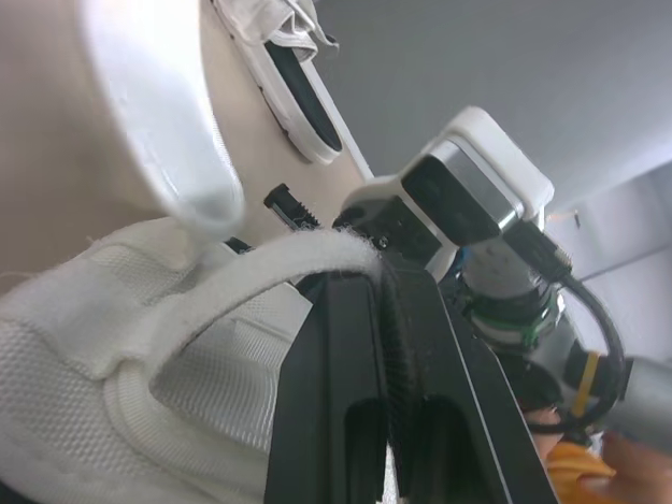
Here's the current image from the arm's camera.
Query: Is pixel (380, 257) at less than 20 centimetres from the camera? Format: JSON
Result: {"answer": true}
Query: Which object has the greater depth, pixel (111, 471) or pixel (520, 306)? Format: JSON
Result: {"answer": "pixel (520, 306)"}
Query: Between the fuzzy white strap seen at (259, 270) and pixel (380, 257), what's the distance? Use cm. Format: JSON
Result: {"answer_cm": 2.3}
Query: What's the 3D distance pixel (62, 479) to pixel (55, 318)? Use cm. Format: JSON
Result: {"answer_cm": 2.9}
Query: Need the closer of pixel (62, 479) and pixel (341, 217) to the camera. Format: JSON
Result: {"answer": "pixel (62, 479)"}
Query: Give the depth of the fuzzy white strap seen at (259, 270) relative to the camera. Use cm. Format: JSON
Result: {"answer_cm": 7.5}
